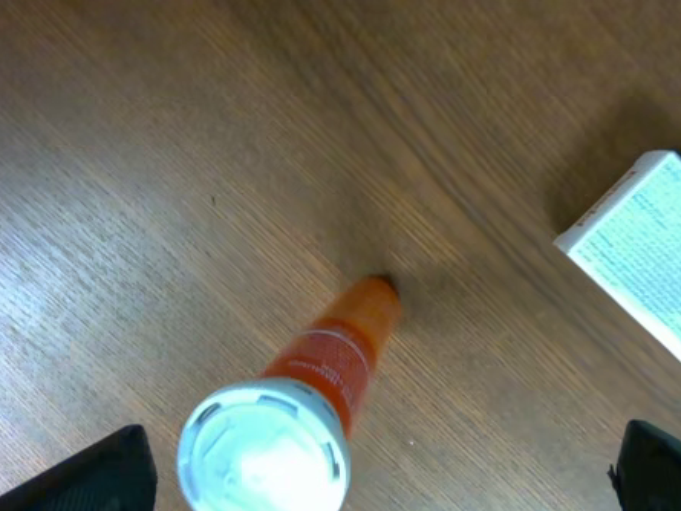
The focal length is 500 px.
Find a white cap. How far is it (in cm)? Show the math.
Pixel: (263, 459)
Edges: (178, 462), (349, 462)
Span in the image = 349 − 178 = 171 px
Physical span ≈ 3.4 cm
Distance from the camera = focal length × physical span / span in the image = 500 × 3.4 / 171 = 9.9 cm
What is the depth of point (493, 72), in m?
0.206
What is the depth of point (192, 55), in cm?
22.2
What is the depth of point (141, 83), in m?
0.227
